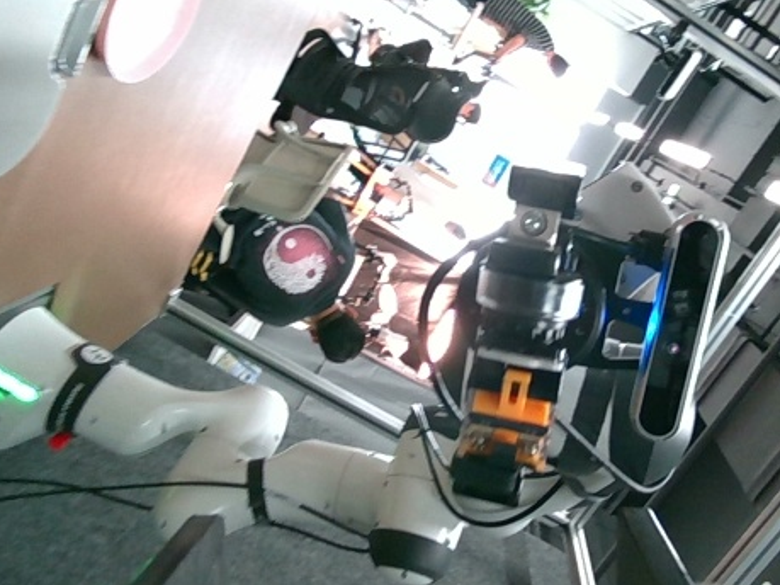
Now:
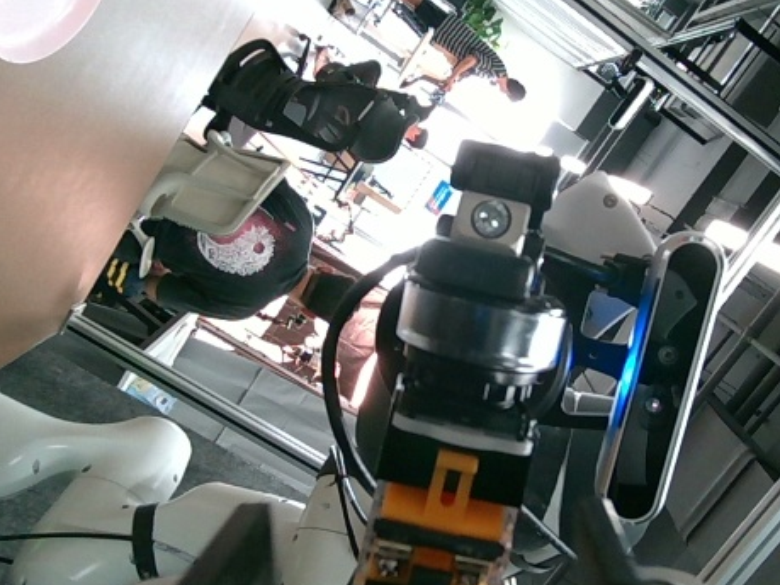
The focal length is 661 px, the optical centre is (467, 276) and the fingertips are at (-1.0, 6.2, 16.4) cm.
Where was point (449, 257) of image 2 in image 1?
[507, 251]
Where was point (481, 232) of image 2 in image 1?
[527, 232]
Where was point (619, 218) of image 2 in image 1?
[645, 200]
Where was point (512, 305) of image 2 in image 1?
[547, 279]
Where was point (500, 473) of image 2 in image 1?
[544, 382]
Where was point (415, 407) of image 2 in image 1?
[490, 344]
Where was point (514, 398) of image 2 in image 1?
[552, 338]
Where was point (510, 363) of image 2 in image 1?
[548, 315]
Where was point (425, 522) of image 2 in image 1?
[500, 413]
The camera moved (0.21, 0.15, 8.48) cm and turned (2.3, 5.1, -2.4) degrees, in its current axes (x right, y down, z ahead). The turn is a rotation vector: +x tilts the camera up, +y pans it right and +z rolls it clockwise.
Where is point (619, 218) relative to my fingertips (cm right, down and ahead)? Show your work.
Same point in image 1: (645, 200)
Lens distortion: small
Without the rotation = (645, 200) rotated by (-2.3, -5.1, 2.4) degrees = (585, 234)
Parallax in x = 585 - 619 = -34 px
Pixels from centre = 585 - 467 = 118 px
Depth = (focal length * move right - pixels from centre * move ahead) / parallax = (661 * 0.21 - 118 * 8.48) / (-34) = (138.81 - 1000.64) / (-34) = -861.83 / (-34) = 25.3 cm
Right of the camera = (x - centre x) * depth / focal length = (619 - 467) * 25.3 / 661 = 5.8 cm
Down from the camera = (y - centre y) * depth / focal length = (218 - 276) * 25.3 / 661 = -2.2 cm
From the fingertips = (right, down, depth) - fingertips = (5.8, -2.2, 25.3) - (-1.0, 6.2, 16.4) = (6.8, -8.4, 8.9) cm
Would closing now pinch that exact spot? no
